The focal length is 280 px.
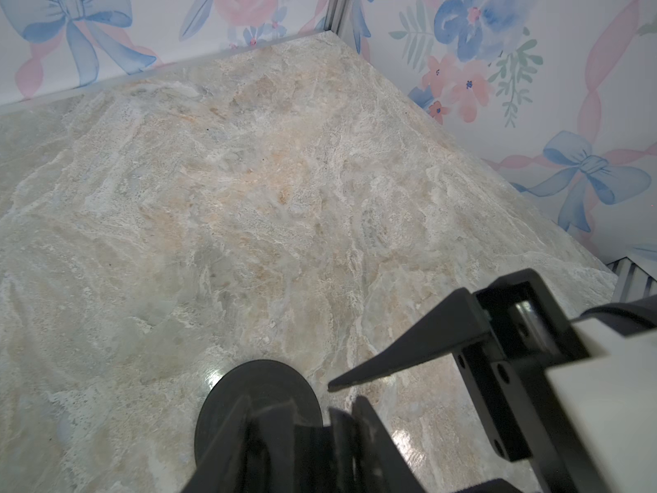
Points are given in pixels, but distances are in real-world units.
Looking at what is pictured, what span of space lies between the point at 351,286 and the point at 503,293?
0.692 feet

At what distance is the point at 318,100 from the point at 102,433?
502 millimetres

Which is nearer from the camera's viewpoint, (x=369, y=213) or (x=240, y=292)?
(x=240, y=292)

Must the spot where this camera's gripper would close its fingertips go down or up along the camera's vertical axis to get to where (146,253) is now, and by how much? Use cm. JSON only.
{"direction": "up", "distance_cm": 4.4}

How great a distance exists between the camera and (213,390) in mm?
242

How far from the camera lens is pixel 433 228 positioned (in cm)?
42.0

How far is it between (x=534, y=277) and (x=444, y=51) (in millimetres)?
560

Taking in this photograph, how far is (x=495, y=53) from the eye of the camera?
494mm

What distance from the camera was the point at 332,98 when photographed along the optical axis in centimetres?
50.1

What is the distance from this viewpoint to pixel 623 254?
1.685ft

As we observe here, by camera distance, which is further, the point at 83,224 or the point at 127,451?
the point at 83,224

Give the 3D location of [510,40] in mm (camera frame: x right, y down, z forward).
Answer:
(289, -309, 475)

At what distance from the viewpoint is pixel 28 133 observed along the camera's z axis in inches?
12.00

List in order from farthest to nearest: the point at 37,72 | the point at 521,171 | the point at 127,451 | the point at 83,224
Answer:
the point at 521,171 → the point at 37,72 → the point at 83,224 → the point at 127,451

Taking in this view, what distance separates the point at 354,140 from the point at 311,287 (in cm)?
26.0

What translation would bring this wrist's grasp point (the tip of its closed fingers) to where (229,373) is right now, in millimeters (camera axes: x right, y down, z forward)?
(-85, 61, 158)

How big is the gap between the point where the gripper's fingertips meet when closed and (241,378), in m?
0.186

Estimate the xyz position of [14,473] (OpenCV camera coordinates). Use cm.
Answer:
(-23.4, 15.8, 18.2)

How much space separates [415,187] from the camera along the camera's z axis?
17.70 inches

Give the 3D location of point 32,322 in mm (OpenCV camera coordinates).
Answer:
(-268, 64, 225)

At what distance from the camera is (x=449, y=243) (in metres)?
0.414

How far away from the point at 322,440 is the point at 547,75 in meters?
0.598

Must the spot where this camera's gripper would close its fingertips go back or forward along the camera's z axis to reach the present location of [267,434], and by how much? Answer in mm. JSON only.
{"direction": "back", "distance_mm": 23}

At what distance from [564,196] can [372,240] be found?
393 millimetres

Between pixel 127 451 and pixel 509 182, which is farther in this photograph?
pixel 509 182

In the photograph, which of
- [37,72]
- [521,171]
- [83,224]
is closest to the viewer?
[83,224]

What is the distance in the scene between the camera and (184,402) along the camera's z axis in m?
0.233
